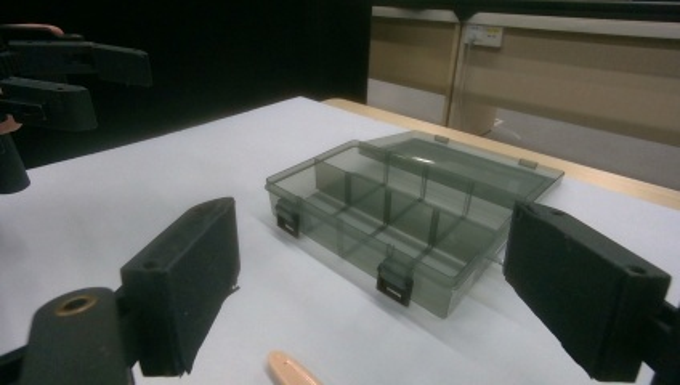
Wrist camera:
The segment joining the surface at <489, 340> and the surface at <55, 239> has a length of 376 millimetres.
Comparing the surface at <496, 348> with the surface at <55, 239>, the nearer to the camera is the surface at <496, 348>.
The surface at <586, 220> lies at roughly 336 millimetres from the camera.
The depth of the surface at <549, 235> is 82 millimetres.
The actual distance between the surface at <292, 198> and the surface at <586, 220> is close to 283 millimetres.
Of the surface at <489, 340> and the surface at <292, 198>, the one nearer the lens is the surface at <489, 340>.
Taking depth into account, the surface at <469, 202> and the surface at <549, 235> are 263 millimetres apart.
